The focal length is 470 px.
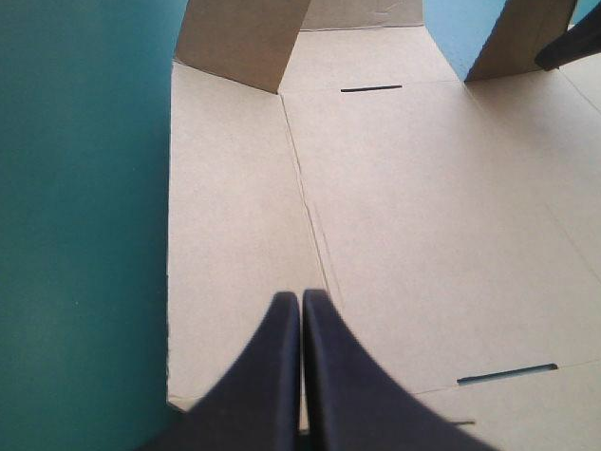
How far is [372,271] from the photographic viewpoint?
31.5 cm

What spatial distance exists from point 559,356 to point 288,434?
27.2 cm

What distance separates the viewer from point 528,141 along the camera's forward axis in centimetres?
40.4

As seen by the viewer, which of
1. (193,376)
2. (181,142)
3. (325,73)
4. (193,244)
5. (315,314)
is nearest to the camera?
(315,314)

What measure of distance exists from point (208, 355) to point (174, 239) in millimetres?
86

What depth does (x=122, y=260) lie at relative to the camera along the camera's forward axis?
31.3 centimetres

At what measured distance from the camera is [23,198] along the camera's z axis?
343 millimetres

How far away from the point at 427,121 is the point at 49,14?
424mm

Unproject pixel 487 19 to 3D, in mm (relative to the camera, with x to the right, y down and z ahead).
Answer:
(216, -238, 538)

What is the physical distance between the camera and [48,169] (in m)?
0.36

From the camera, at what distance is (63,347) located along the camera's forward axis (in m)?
0.28

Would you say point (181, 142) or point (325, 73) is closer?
point (181, 142)

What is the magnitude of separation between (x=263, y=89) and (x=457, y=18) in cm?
26.5

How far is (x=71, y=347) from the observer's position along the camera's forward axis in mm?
276

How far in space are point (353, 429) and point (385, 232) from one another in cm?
27.8

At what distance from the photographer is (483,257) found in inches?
12.79

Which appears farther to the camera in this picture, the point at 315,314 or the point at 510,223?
the point at 510,223

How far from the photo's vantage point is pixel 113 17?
512 mm

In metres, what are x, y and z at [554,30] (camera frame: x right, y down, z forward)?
(0.234, -0.180, 0.431)

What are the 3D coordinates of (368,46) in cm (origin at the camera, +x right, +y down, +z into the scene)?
(7.3, -19.2, 49.5)

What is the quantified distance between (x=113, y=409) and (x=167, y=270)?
0.09 meters

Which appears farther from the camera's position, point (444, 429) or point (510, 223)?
point (510, 223)

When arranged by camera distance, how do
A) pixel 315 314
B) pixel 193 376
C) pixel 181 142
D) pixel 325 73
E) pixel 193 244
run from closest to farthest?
pixel 315 314 < pixel 193 376 < pixel 193 244 < pixel 181 142 < pixel 325 73
